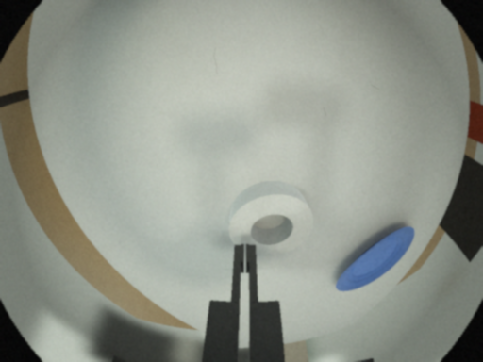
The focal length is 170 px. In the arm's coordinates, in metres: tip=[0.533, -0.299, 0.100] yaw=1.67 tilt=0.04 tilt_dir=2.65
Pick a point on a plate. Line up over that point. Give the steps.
Plate: at (376, 260)
Spot straight below the gripper: (244, 238)
Error right in the image ~ 0.211 m
Error up in the image ~ -0.102 m
Image right, in the arm's axes = (cos(yaw), sin(yaw)) = (cos(1.67), sin(1.67)) = (-0.099, 0.995)
Image up, in the arm's axes = (-sin(yaw), cos(yaw)) = (-0.995, -0.099)
Move = error right * image right + error up * image up = 0.211 * (-0.099, 0.995) + (-0.102) * (-0.995, -0.099) = (0.081, 0.220) m
Goal = tip + move = (0.533, -0.299) + (0.081, 0.220) = (0.614, -0.079) m
Distance to move = sqrt(0.081**2 + 0.220**2) = 0.234 m
Already lined up (within 0.02 m)? 0.234 >= 0.02, so no
